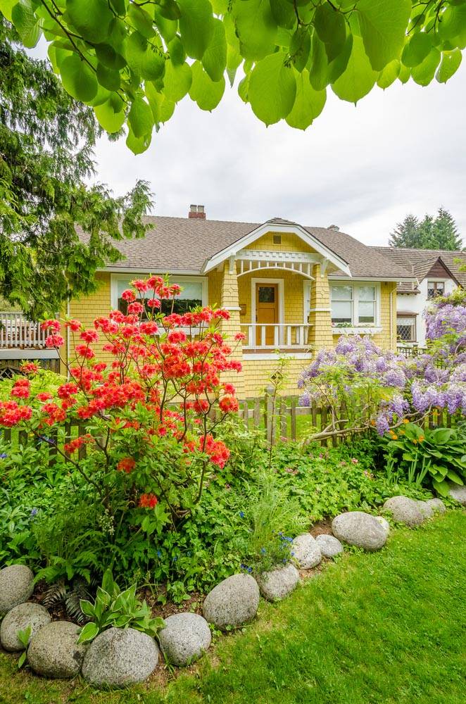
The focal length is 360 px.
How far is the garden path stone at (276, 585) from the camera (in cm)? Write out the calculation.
Endpoints: (260, 591), (299, 576)
True span ≈ 32.2 cm
Span in the image = √((299 − 260)² + (591 − 576)²) = 42 px
Depth = focal length × true span / span in the image = 360 × 32.2 / 42 = 276.0 cm
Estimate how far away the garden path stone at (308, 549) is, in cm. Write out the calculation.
Endpoints: (306, 533), (306, 570)
True span ≈ 31.4 cm
Span in the image = 570 − 533 = 37 px
Depth = focal length × true span / span in the image = 360 × 31.4 / 37 = 305.5 cm
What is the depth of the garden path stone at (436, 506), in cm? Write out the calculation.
Endpoints: (427, 505), (445, 505)
True span ≈ 20.1 cm
Span in the image = 445 − 427 = 18 px
Depth = focal length × true span / span in the image = 360 × 20.1 / 18 = 402.0 cm
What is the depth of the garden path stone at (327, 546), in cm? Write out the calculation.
Endpoints: (323, 534), (333, 558)
True span ≈ 23.7 cm
Span in the image = √((333 − 323)² + (558 − 534)²) = 26 px
Depth = focal length × true span / span in the image = 360 × 23.7 / 26 = 328.2 cm
